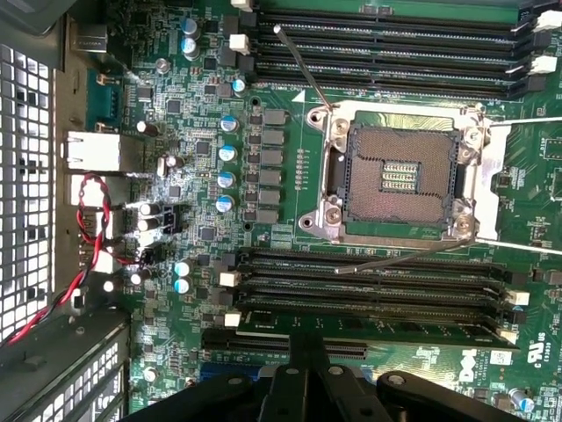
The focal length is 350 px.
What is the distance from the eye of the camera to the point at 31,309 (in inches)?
5.70

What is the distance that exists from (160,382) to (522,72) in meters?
0.255

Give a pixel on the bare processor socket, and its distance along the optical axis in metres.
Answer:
(399, 170), 0.185 metres

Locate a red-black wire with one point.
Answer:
(106, 214)

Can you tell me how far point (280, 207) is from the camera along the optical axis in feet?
0.617

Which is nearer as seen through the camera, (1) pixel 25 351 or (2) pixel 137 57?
(1) pixel 25 351

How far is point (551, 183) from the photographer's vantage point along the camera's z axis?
185 mm

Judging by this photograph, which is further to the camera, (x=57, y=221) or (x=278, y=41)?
(x=278, y=41)

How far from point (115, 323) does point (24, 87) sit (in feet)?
0.389

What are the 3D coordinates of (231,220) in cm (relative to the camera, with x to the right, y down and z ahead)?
(-2.7, 0.3, 18.9)

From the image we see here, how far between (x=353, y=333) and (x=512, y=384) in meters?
0.109

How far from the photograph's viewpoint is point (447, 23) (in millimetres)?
176

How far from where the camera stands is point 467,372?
7.68 inches

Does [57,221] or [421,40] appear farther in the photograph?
[421,40]

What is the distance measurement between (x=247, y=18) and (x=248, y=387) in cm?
15.7

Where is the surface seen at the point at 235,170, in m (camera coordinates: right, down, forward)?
(-0.024, -0.024, 0.187)

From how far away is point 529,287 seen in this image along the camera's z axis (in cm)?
19.1

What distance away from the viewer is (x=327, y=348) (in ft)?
0.621

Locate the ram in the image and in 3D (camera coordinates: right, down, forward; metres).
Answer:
[395, 328], at (0.059, 0.058, 0.176)

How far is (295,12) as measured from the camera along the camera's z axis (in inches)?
6.93
